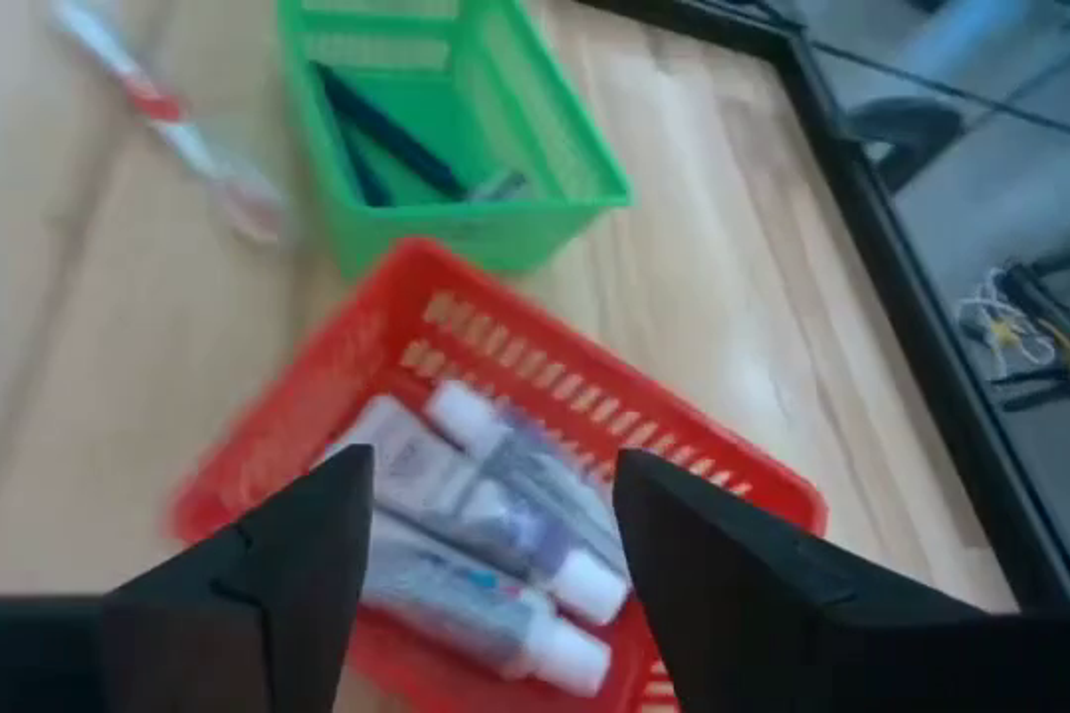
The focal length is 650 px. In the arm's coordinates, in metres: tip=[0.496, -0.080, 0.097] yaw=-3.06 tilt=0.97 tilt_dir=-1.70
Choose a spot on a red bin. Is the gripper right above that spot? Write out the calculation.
Red bin: at (314, 428)
Where the gripper would land: (395, 592)
Error right in the picture ~ -0.028 m
Error up in the picture ~ 0.041 m
Picture right, in the arm's axes = (cos(yaw), sin(yaw)) = (cos(-3.06), sin(-3.06)) = (-0.997, -0.082)
Picture up, in the arm's axes = (-sin(yaw), cos(yaw)) = (0.082, -0.997)
Move = error right * picture right + error up * picture up = -0.028 * (-0.997, -0.082) + 0.041 * (0.082, -0.997) = (0.031, -0.039) m
New position = tip + move = (0.496, -0.080) + (0.031, -0.039) = (0.527, -0.119) m
Length of the move = sqrt(0.031**2 + (-0.039)**2) = 0.050 m
Lined up (within 0.02 m)? 0.050 >= 0.02, so no
